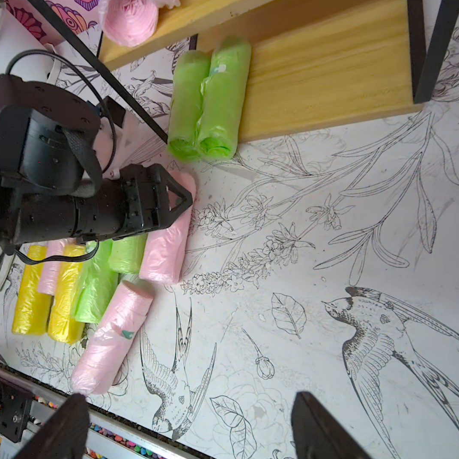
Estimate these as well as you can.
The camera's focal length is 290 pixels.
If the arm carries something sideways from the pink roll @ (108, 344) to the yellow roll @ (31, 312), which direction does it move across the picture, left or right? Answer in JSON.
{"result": "left"}

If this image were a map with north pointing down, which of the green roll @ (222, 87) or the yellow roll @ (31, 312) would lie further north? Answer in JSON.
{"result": "the yellow roll"}

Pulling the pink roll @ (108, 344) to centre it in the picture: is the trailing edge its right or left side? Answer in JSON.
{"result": "left"}

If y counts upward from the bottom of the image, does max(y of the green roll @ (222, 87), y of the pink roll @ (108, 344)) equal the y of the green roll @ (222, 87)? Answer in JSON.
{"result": "yes"}

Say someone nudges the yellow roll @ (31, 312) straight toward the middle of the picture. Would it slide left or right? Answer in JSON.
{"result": "right"}

